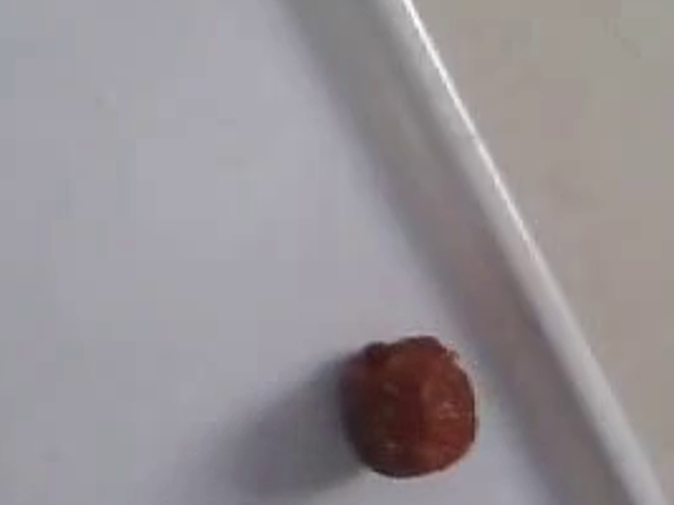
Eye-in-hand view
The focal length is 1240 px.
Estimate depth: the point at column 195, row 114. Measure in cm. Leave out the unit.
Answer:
23.7
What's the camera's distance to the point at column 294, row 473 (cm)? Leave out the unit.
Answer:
24.6
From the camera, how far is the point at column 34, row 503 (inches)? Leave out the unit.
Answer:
9.3
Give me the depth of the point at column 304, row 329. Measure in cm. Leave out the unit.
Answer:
24.4
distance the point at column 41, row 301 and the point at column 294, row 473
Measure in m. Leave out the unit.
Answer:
0.060
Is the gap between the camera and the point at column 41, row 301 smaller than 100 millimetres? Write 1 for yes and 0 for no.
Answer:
0
